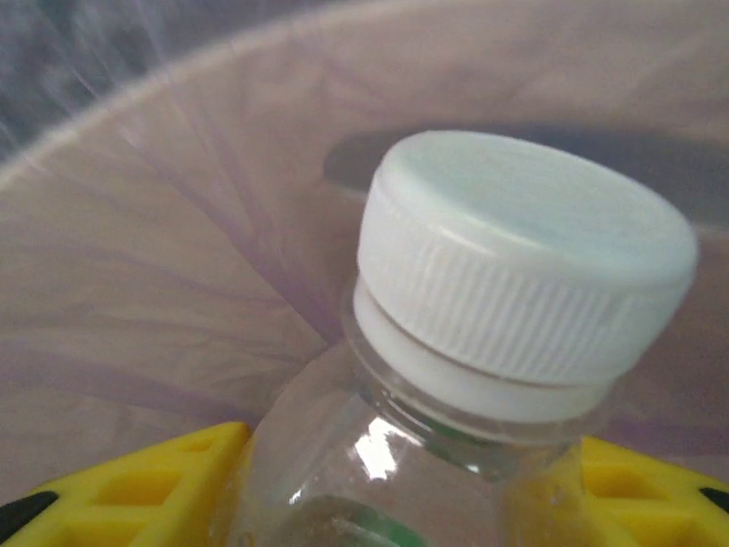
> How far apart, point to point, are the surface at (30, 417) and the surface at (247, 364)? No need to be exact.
73 mm
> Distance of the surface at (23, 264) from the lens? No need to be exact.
97 mm
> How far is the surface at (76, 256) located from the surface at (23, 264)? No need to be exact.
10 mm
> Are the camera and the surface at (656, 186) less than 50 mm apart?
No
